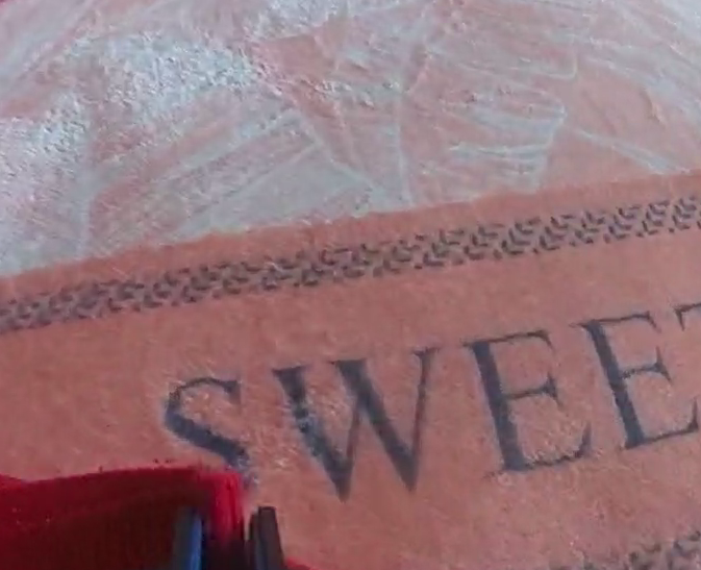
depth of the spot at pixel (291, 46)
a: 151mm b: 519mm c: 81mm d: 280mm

d

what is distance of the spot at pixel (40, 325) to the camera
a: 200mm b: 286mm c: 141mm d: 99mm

a

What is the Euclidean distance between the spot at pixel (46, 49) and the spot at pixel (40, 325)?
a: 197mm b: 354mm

a

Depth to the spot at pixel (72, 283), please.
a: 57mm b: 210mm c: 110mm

b

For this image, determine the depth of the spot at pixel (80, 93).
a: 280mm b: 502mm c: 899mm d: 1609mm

a

